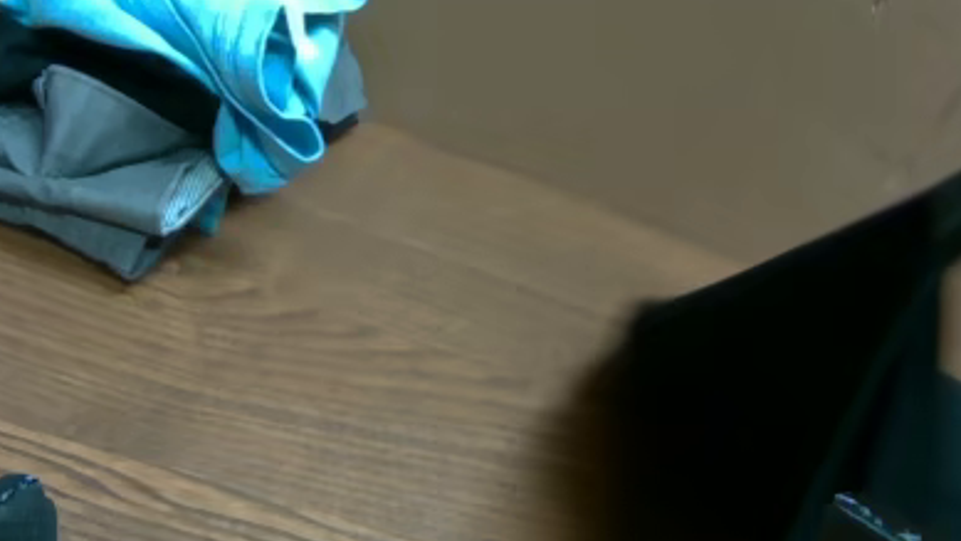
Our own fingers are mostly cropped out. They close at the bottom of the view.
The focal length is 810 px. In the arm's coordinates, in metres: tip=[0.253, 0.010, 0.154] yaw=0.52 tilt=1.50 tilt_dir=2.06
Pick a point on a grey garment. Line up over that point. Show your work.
Grey garment: at (77, 166)
Going straight down, the gripper lands: below the picture
Offset right in the picture: about -0.117 m
Offset up in the picture: about 0.246 m
Picture right, in the arm's axes = (cos(yaw), sin(yaw)) = (cos(0.52), sin(0.52)) = (0.868, 0.497)
Picture up, in the arm's axes = (-sin(yaw), cos(yaw)) = (-0.497, 0.868)
Move = offset right * picture right + offset up * picture up = -0.117 * (0.868, 0.497) + 0.246 * (-0.497, 0.868) = (-0.224, 0.155) m
Target = tip + move = (0.253, 0.010) + (-0.224, 0.155) = (0.029, 0.165) m
Distance to move = sqrt((-0.224)^2 + 0.155^2) = 0.272 m
Lined up to begin with (within 0.02 m)? 0.272 >= 0.02, so no
